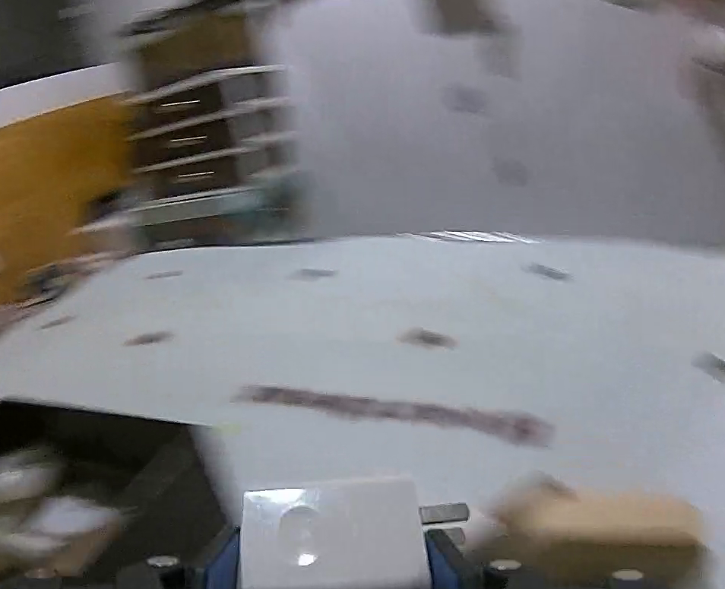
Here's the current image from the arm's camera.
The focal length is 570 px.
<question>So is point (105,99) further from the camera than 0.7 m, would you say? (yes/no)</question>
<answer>Yes</answer>
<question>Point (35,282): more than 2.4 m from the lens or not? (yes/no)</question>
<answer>No</answer>
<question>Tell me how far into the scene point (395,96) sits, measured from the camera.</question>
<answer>~1.29 m</answer>
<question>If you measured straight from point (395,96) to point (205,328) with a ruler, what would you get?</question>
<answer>~0.92 m</answer>
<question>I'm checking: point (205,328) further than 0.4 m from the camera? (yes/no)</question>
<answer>Yes</answer>
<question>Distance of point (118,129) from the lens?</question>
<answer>~1.56 m</answer>
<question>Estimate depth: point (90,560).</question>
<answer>~0.19 m</answer>
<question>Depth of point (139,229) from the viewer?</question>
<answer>~1.36 m</answer>
